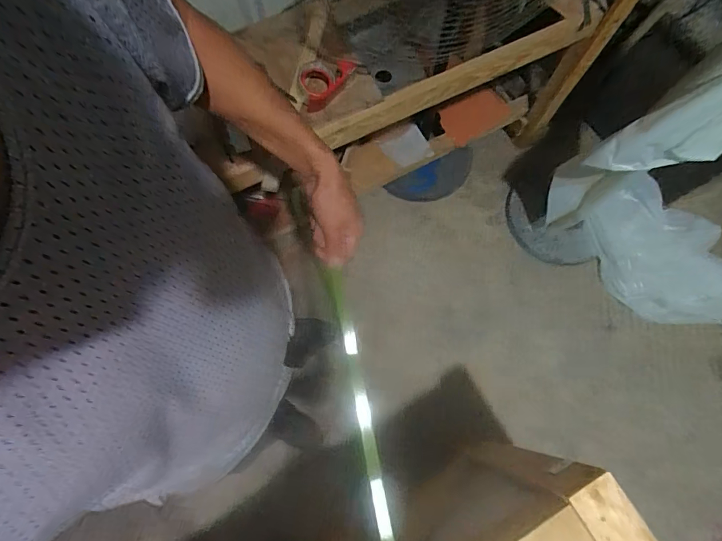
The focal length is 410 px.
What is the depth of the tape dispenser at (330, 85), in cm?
94.8
